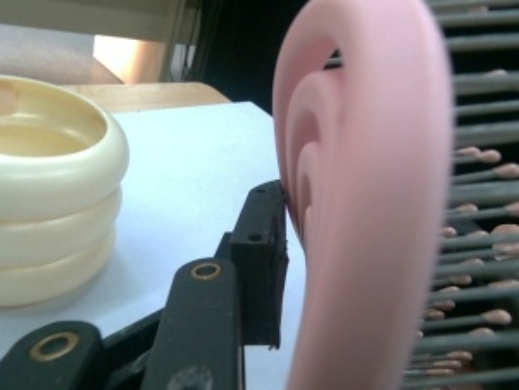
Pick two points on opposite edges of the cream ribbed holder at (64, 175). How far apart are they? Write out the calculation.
True size ≈ 12.8 cm
Opposite edges: (34, 81), (34, 301)
Size in pixels = 301 − 81 = 220 px
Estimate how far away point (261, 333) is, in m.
0.085
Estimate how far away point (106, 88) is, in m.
0.484
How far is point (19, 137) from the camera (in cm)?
23.1
